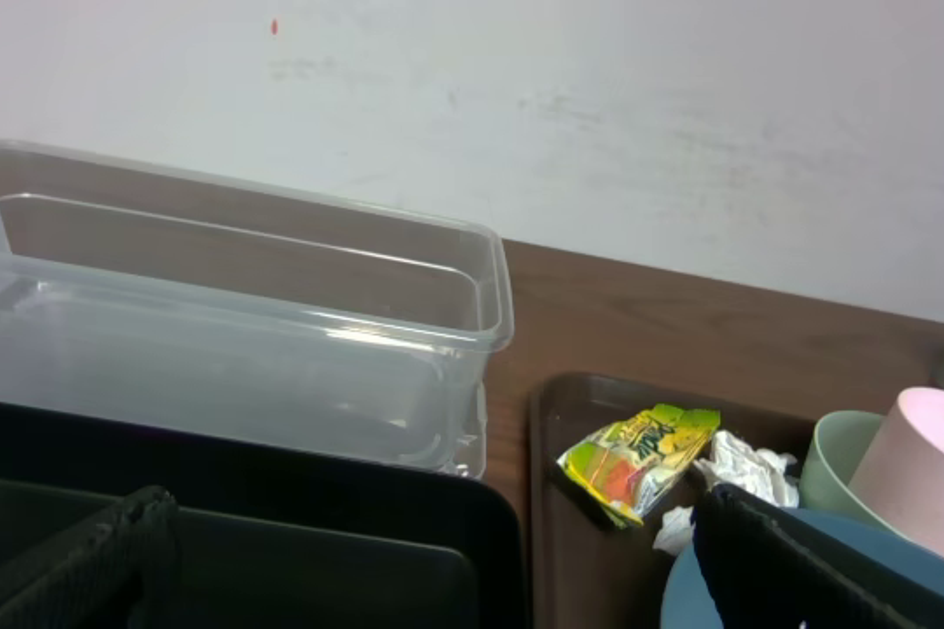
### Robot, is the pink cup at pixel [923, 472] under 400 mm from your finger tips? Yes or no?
yes

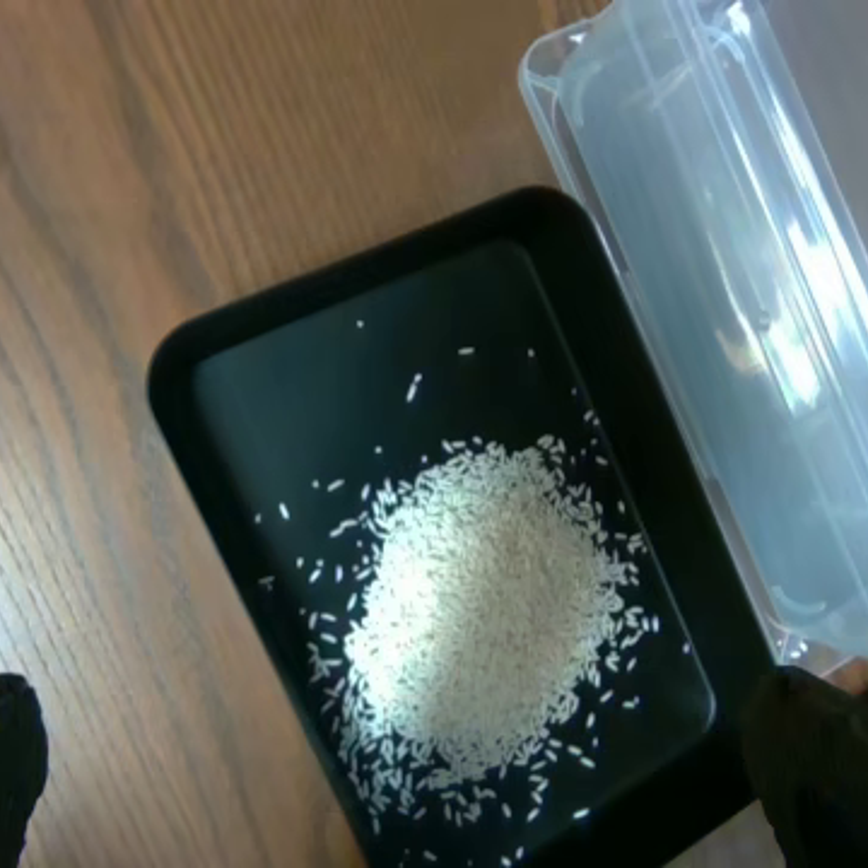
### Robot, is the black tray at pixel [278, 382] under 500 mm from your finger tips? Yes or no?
yes

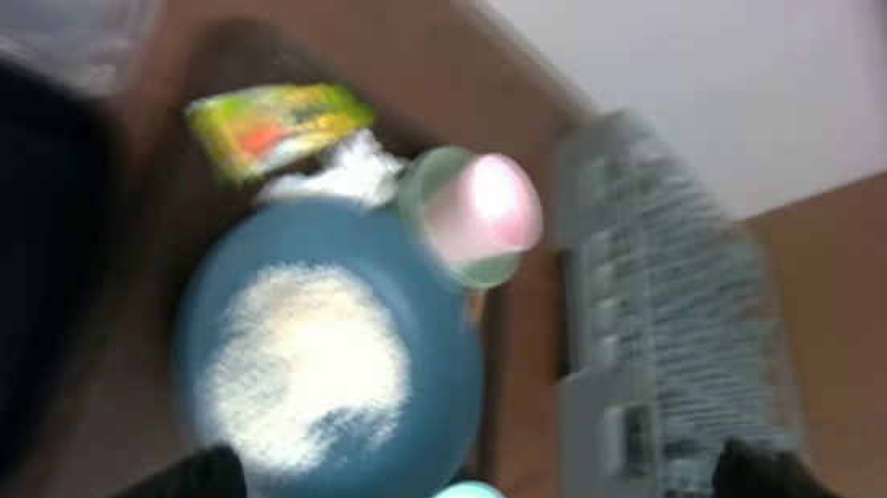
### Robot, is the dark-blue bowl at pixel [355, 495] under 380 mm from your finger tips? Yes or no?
yes

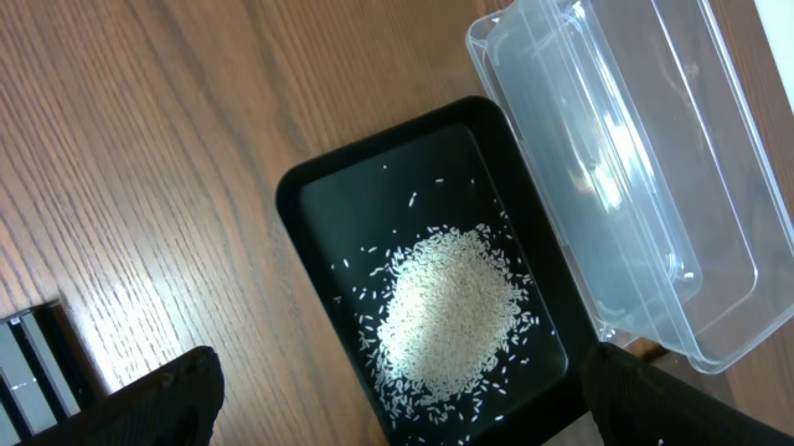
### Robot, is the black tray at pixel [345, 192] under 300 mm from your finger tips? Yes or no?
yes

